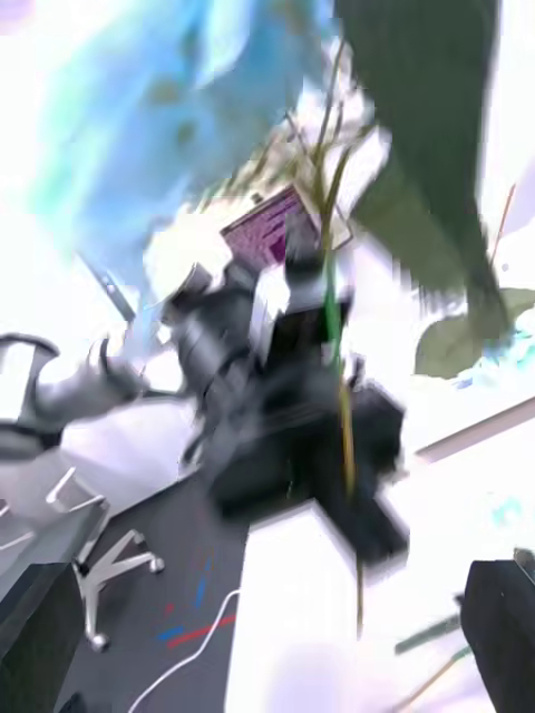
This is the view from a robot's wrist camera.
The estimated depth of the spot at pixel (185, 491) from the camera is 8.8 ft.
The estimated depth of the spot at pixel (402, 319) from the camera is 2.4 ft.
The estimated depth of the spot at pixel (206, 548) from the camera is 6.7 ft.
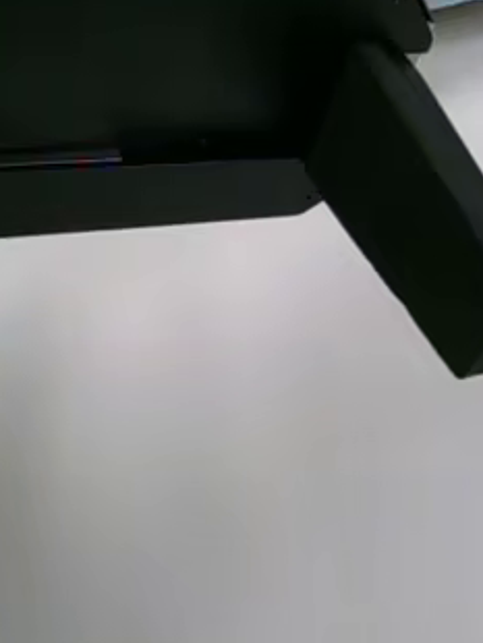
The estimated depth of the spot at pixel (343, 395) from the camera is 1.3 ft.
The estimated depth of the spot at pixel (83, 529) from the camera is 1.2 ft.
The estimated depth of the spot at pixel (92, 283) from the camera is 1.5 ft.
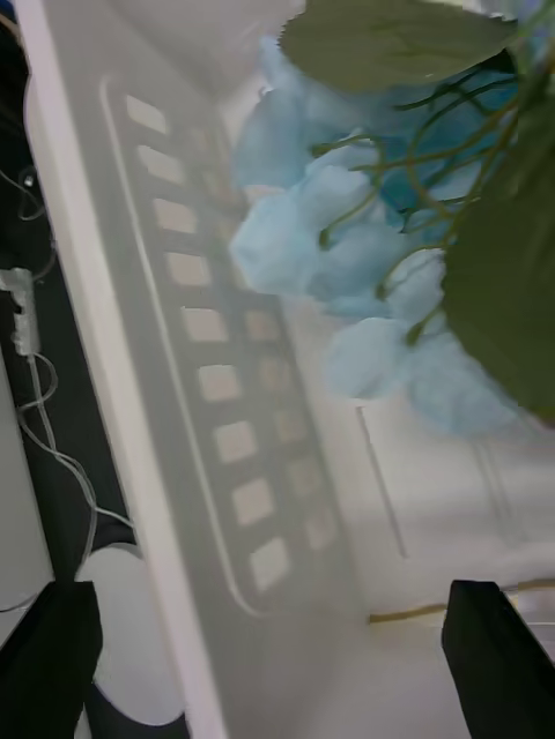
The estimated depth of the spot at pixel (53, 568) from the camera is 5.4 ft.
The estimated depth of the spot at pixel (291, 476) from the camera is 0.7 ft.
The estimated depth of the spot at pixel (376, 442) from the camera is 0.7 ft.
